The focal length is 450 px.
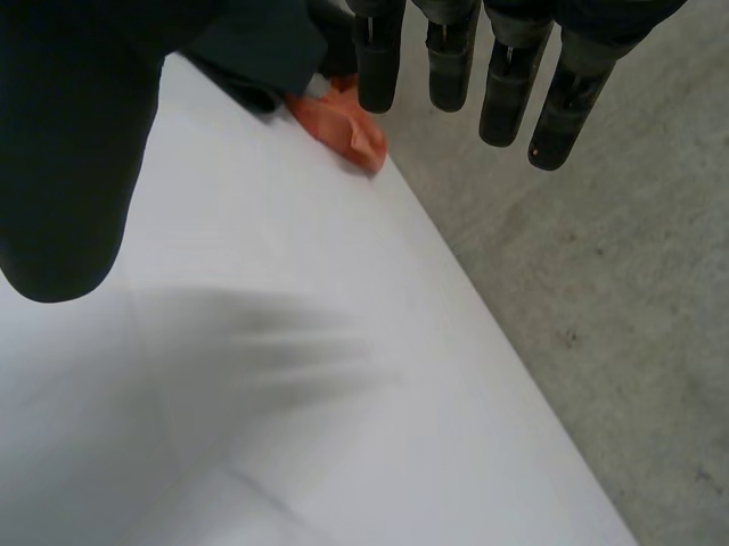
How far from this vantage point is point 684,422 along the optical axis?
524 mm

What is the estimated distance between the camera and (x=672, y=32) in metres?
0.566

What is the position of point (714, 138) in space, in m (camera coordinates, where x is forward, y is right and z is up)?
(0.532, 0.424, 0.157)

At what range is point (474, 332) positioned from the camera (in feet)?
1.795

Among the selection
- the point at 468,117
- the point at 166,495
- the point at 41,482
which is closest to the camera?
the point at 41,482

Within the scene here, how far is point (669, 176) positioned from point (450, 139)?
31.1 cm

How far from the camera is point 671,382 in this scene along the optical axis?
53.4 centimetres

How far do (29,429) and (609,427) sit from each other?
2.019ft

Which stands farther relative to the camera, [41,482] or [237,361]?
[237,361]

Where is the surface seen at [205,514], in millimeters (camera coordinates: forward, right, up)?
(177, -62, -98)

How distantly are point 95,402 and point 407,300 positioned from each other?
0.315m

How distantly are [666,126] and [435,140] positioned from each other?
1.055ft

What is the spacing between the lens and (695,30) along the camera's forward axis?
0.552 m

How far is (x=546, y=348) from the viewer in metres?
0.618

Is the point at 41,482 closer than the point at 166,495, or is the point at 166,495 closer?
the point at 41,482

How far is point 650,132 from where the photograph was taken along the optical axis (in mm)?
570

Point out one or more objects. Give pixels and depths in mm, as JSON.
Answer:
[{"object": "orange cloth", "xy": [340, 124], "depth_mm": 513}, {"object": "dark garment", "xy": [256, 46], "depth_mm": 437}]

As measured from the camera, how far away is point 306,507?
0.213m
